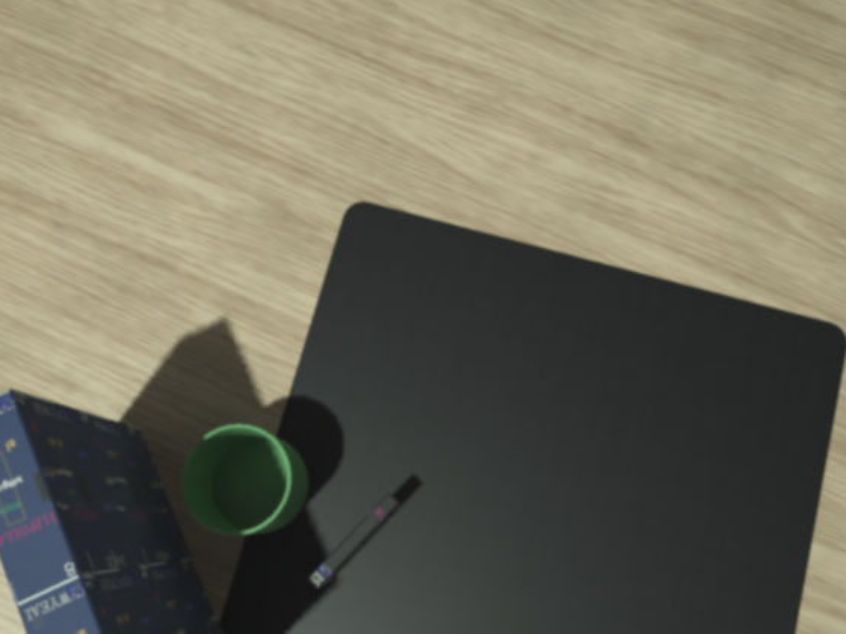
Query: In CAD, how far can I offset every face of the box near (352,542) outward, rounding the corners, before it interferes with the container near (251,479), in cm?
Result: about 2.8 cm
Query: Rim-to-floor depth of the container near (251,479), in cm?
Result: about 5.7 cm
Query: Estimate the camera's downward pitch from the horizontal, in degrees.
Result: about 79 degrees
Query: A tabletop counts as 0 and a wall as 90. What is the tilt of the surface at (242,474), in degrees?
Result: about 0 degrees
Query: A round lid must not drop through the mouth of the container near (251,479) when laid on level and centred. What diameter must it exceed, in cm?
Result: about 4.8 cm
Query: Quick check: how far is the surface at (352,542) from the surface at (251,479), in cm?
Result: about 7.0 cm
